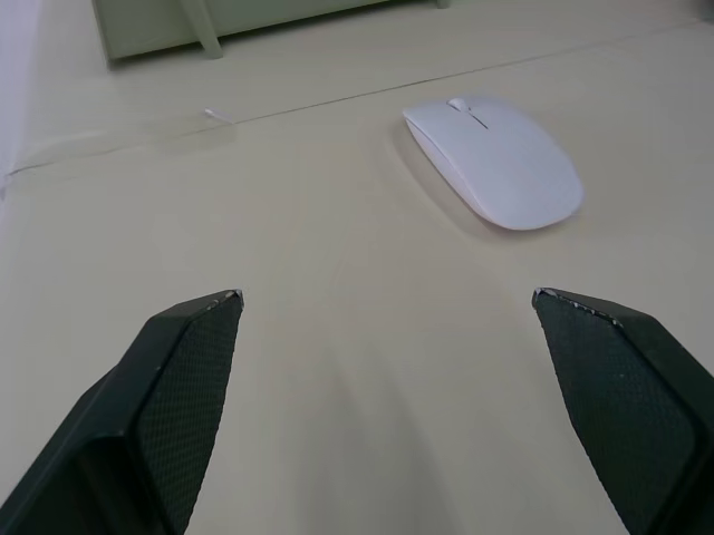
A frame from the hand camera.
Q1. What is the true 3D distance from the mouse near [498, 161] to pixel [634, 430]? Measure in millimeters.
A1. Approximately 191 mm.

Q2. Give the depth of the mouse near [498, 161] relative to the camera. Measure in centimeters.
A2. Roughly 23.6 cm.

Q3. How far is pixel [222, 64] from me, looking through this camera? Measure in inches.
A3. Somewhere near 13.7 in.

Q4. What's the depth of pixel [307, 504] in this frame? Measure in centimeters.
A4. Roughly 13.3 cm from the viewpoint.

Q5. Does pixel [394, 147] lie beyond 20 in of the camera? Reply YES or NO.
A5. NO.

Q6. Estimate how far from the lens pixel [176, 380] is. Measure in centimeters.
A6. The camera is 6.6 cm from pixel [176, 380].

